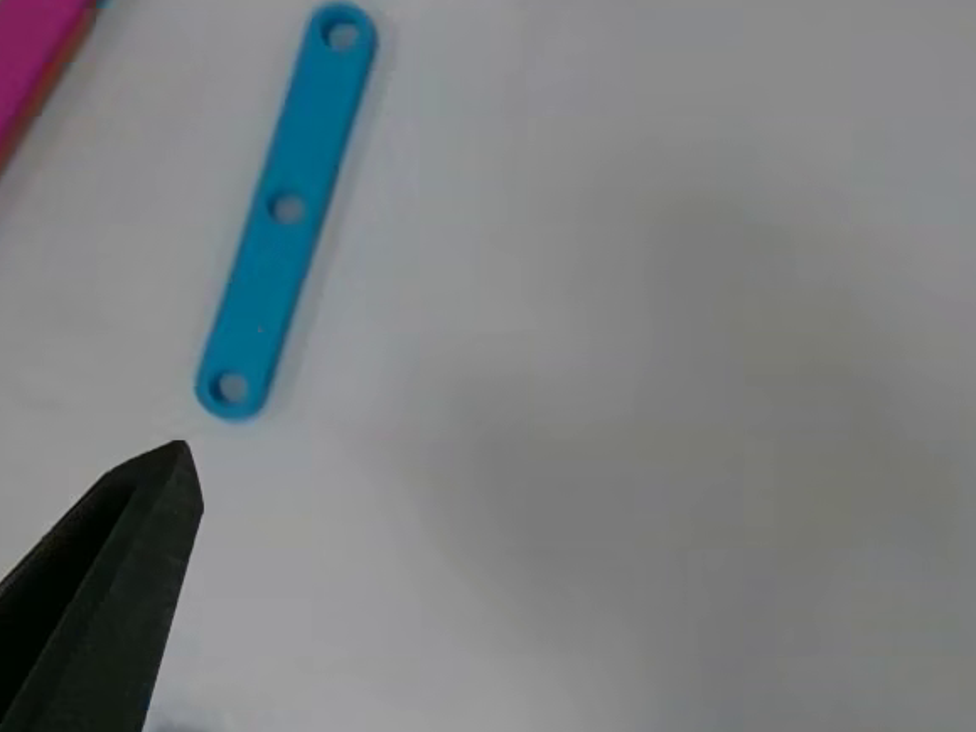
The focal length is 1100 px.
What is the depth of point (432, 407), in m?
0.296
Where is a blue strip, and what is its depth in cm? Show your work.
Position in the image: (292, 201)
Edges: (223, 418), (353, 6)
Size in the image = √((353 − 223)² + (418 − 6)²) = 432 px
Physical size ≈ 11.8 cm
Distance from the camera = focal length × physical size ÷ size in the image = 1100 × 11.8 ÷ 432 = 30.0 cm
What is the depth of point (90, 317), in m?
0.294
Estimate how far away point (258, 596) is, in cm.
28.8
